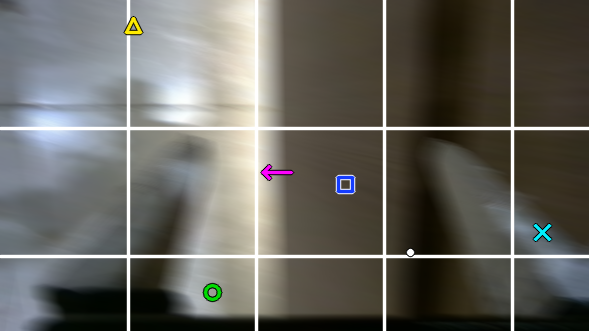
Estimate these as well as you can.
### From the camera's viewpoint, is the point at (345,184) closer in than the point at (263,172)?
Yes.

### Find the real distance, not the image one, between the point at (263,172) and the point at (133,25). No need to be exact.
0.35 m.

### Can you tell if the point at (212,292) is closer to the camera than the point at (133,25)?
No.

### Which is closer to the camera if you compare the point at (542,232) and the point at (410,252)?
The point at (542,232).

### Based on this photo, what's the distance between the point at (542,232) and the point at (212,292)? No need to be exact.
0.66 m.

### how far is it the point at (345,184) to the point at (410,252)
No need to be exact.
0.08 m.

